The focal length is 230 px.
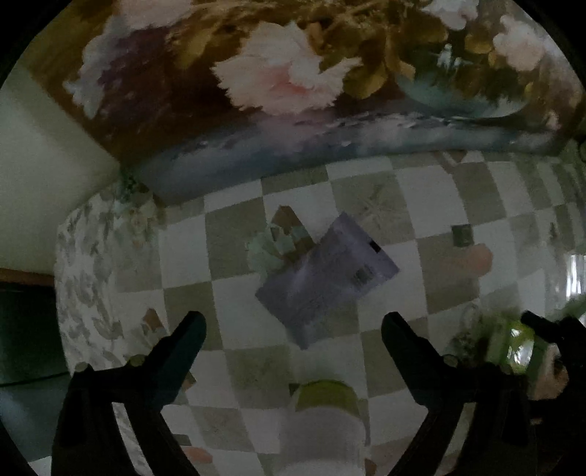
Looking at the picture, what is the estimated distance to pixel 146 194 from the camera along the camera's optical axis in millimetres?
223

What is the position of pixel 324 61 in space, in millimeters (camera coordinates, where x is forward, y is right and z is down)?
(101, 20, -116)

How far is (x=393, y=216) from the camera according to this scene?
0.589ft

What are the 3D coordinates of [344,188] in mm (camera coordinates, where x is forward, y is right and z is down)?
(190, 46, -55)

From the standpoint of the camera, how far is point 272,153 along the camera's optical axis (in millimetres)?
176

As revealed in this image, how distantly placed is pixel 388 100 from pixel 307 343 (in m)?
0.20

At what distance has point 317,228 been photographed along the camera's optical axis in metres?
0.19

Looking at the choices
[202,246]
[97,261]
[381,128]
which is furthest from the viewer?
[97,261]

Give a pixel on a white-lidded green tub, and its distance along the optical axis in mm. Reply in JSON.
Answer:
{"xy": [324, 414], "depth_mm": 114}

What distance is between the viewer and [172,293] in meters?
0.21

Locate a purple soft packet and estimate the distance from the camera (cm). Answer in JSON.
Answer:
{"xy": [326, 278], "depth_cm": 16.5}

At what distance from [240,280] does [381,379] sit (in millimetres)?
156

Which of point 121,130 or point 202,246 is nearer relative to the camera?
point 121,130

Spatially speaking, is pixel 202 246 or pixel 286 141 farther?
pixel 202 246

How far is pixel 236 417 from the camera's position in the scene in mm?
182

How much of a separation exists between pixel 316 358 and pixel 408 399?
10.2 centimetres

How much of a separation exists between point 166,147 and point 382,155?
0.622 feet

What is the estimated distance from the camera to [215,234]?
0.21 m

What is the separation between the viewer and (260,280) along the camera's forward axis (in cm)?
19.4
